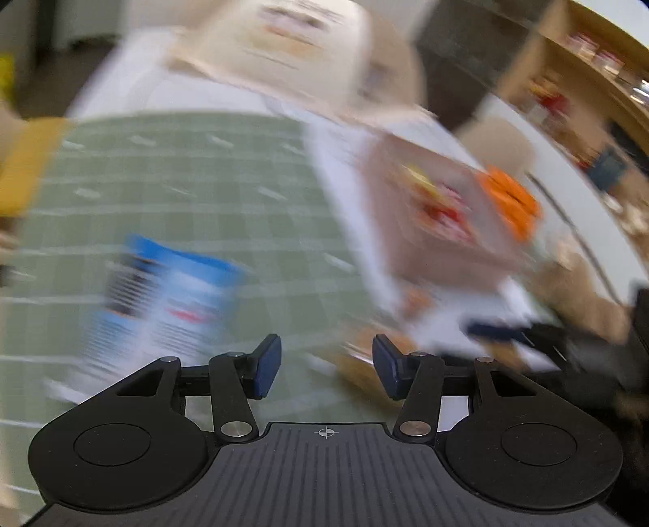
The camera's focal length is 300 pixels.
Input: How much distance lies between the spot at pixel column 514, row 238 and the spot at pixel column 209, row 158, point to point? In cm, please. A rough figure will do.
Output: 41 cm.
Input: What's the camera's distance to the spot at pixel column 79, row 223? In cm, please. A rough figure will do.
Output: 21 cm.
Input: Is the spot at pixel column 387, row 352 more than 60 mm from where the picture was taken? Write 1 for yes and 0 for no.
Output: 1
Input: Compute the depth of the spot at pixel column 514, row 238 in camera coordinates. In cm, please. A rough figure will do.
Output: 36 cm.
